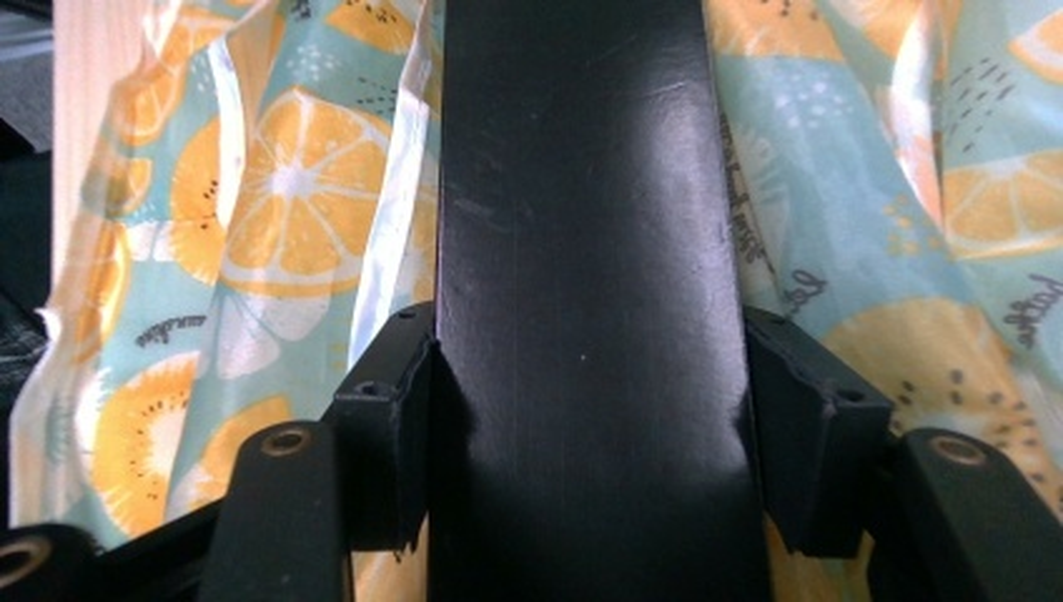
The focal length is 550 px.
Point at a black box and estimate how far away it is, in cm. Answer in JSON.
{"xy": [590, 252], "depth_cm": 9.0}
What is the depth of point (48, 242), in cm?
20.8
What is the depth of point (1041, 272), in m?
0.094
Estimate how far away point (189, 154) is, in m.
0.152
